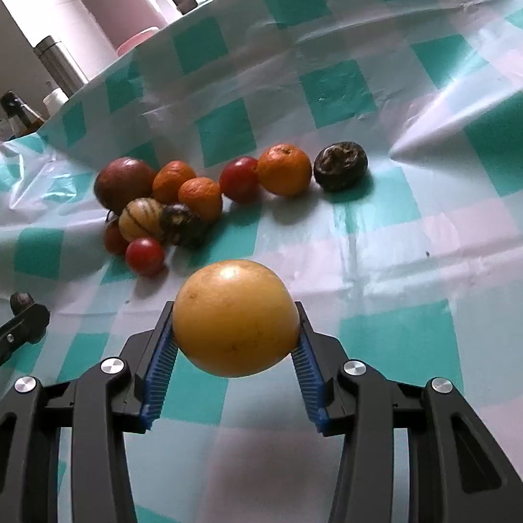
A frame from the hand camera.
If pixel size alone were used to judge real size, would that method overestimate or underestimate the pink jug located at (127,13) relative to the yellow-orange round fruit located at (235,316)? Underestimate.
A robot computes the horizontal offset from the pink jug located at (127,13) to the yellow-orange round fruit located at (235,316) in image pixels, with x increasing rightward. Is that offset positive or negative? Positive.
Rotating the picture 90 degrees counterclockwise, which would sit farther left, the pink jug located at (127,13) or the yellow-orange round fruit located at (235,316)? The pink jug.
